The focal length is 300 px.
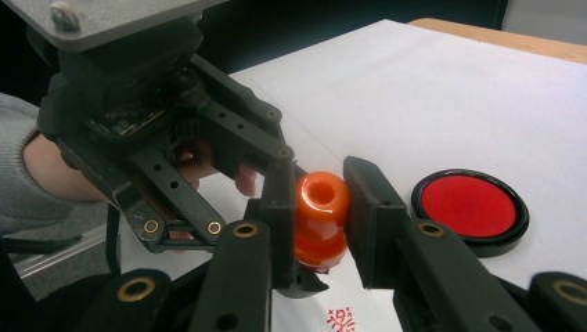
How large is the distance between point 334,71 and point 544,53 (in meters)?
0.278

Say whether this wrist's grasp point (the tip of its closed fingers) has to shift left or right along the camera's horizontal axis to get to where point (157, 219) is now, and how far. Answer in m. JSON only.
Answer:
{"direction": "left", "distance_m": 0.065}

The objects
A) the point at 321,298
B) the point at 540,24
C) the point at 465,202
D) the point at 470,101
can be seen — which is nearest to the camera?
the point at 321,298

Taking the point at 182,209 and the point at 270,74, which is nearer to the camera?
the point at 182,209

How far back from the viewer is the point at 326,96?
14.80 inches

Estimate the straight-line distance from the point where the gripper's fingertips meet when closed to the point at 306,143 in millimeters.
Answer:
198

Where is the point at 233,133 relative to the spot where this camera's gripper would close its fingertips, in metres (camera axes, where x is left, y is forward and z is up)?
(0.037, 0.029, 0.022)

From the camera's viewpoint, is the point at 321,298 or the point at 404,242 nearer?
the point at 404,242

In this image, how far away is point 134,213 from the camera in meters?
0.125

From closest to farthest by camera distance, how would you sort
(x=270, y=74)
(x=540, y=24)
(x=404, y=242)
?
1. (x=404, y=242)
2. (x=270, y=74)
3. (x=540, y=24)

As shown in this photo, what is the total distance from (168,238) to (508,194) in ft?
0.690

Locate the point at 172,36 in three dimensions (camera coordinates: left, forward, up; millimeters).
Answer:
(49, 121, 52)

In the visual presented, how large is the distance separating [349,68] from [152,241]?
374mm

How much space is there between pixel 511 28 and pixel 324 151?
1.694 meters

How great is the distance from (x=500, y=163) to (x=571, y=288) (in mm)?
221

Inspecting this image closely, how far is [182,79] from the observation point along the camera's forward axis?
0.148 metres

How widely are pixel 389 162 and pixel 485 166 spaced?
0.240ft

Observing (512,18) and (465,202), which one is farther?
(512,18)

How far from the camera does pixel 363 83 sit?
1.259 ft

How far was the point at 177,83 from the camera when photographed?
0.147 metres

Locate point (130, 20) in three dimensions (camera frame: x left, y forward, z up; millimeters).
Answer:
(52, 95, 46)

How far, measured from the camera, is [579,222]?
0.189 m

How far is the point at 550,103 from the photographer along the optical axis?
0.939 feet

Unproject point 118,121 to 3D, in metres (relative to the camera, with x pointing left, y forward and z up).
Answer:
(0.078, 0.134, 0.020)

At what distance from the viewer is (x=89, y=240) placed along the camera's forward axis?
1.272m

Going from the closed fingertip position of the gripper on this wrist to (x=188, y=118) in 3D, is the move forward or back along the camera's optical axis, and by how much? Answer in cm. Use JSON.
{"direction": "forward", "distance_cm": 3.6}

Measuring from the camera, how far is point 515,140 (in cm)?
25.6
